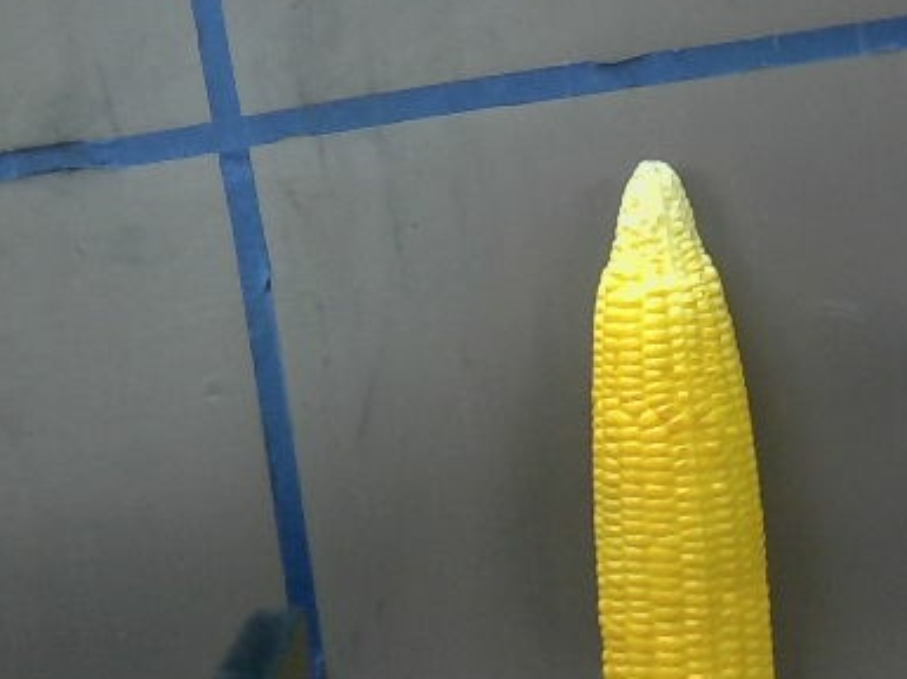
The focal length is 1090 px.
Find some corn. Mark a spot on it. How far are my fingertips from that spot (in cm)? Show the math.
Where the fingertips would meet: pixel (632, 631), depth ≈ 16.0 cm
Corn: pixel (679, 548), depth ≈ 30.3 cm
Forward = object depth − fingertip depth = 30.3 − 16.0 = 14.3 cm
Right of the fingertips ≈ 2.4 cm
Down from the fingertips ≈ 2.9 cm
Total distance = √(forward² + right² + down²) = √(14.3² + 2.4² + 2.9²) = 14.8 cm
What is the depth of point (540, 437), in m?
0.35
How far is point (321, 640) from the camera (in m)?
0.36
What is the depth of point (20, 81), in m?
0.36
